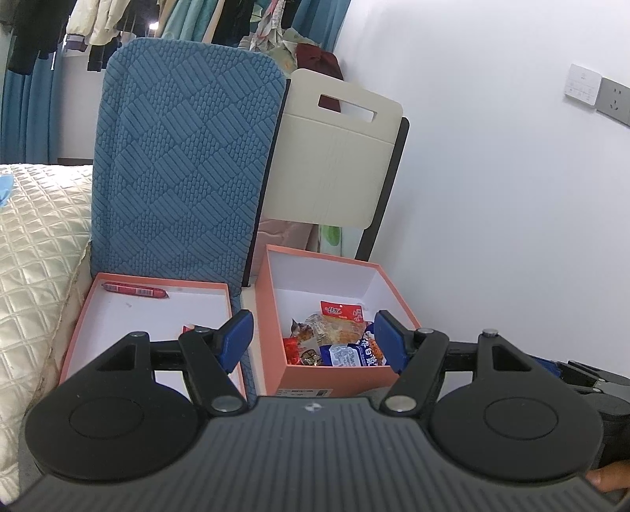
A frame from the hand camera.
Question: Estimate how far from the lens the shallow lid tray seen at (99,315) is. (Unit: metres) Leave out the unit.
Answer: 0.479

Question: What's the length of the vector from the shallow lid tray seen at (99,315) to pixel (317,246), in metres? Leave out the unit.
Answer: 0.942

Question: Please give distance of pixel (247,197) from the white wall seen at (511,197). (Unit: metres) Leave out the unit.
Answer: 0.593

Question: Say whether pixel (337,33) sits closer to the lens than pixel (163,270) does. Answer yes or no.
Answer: no

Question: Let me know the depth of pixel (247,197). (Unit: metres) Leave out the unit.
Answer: 0.589

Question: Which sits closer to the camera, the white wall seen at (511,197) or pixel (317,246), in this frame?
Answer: white wall seen at (511,197)

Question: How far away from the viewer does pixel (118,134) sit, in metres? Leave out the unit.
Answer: 0.443

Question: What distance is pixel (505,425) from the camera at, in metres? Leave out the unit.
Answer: 0.045

